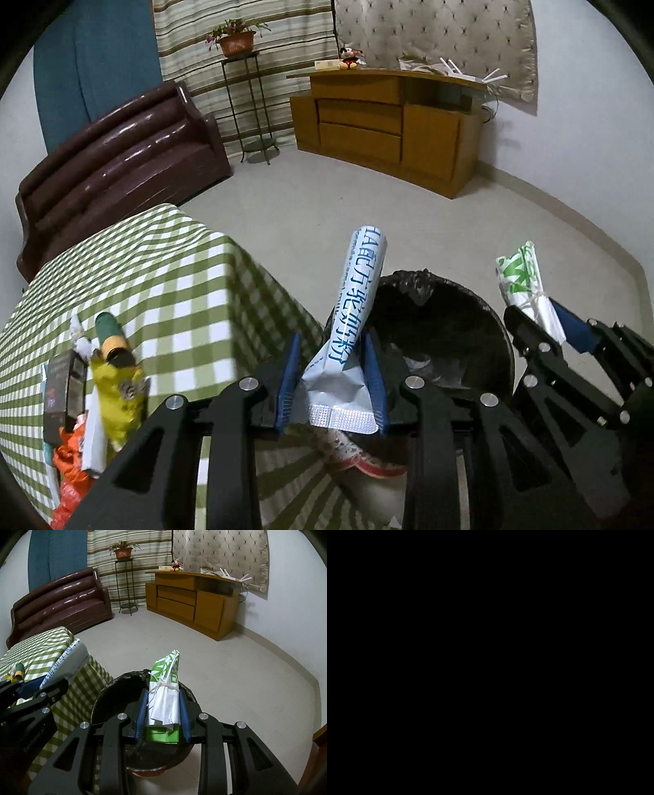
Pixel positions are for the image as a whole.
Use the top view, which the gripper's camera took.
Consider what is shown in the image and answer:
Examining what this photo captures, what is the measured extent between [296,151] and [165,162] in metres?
1.10

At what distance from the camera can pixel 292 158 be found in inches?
72.55

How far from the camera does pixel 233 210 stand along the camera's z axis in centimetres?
140.3

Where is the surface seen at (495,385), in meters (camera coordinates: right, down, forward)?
(0.189, 0.127, 0.217)

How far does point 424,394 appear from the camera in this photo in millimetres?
68

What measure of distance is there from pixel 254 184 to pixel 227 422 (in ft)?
5.76

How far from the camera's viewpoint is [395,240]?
1.07 metres

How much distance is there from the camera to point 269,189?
4.981 ft

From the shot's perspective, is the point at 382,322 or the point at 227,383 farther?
the point at 382,322

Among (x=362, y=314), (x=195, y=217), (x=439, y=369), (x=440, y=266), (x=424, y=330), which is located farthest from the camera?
(x=195, y=217)

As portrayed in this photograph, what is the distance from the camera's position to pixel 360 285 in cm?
11.2

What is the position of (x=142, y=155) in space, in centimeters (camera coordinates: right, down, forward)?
(-149.8, -93.3, 141.1)

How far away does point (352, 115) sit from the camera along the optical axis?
1347 millimetres

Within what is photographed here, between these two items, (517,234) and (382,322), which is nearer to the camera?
(382,322)

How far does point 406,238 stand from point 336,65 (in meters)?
1.36

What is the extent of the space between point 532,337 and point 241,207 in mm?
1517

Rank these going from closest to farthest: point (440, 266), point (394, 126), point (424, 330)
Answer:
point (424, 330)
point (440, 266)
point (394, 126)

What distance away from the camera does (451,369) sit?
11.25 inches

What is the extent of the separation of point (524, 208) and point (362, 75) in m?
1.25

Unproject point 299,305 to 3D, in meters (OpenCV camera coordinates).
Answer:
(-0.045, 0.047, 0.357)

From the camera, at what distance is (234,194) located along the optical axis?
1.55 m

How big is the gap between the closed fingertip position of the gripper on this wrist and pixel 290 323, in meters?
0.22

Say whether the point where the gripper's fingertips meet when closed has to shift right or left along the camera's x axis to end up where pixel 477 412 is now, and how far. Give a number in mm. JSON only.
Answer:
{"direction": "right", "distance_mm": 45}

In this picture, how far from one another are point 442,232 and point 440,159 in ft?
1.37

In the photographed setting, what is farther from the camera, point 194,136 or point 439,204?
point 194,136

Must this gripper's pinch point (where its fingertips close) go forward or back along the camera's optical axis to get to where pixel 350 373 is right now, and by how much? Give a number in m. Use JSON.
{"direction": "back", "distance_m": 0.038}

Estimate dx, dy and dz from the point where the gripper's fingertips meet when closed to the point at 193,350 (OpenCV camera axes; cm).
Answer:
(-8.8, 1.5, 0.9)
